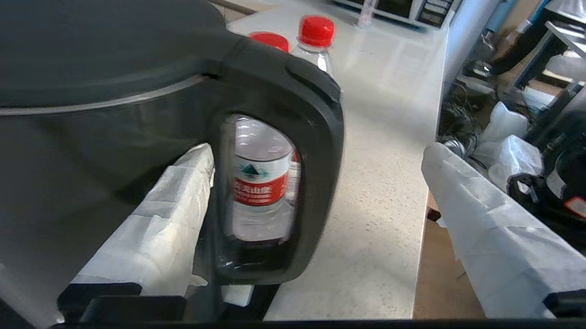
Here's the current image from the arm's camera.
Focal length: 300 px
> Pixel <501, 38> vs pixel <257, 19>, which is nearer the lens? Reply in plain English.
Between pixel <501, 38> and pixel <257, 19>, the lens is nearest to pixel <257, 19>.
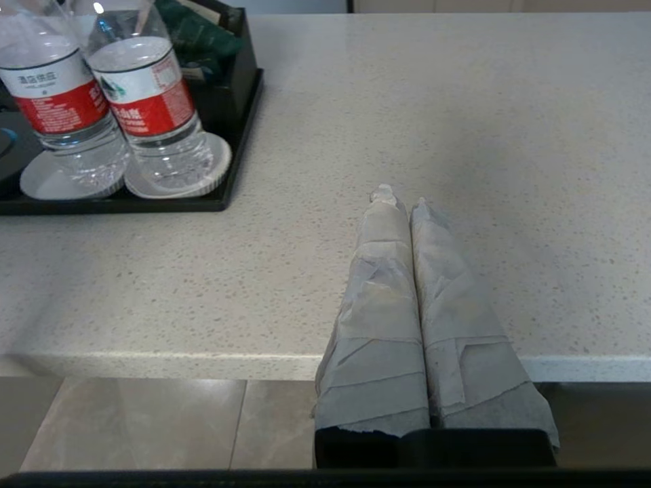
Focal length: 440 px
> Pixel <106, 278> vs pixel <64, 147>, which is nearer the lens? Reply in plain English.
Between pixel <106, 278> and pixel <64, 147>, the lens is nearest to pixel <106, 278>.
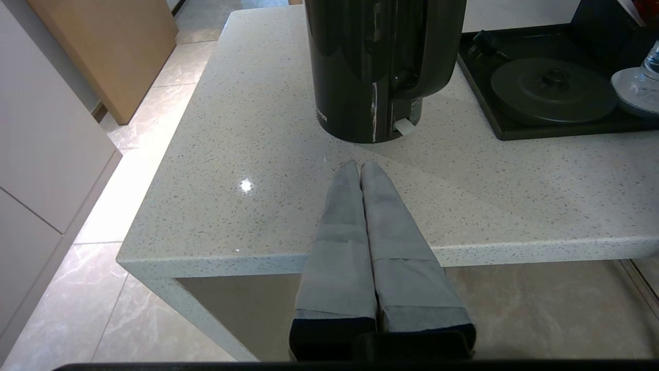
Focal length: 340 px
> Pixel <263, 191> vs pixel <248, 45>, which is nearer the lens? Reply in plain English.
Between pixel <263, 191> and pixel <248, 45>, the lens is nearest to pixel <263, 191>.
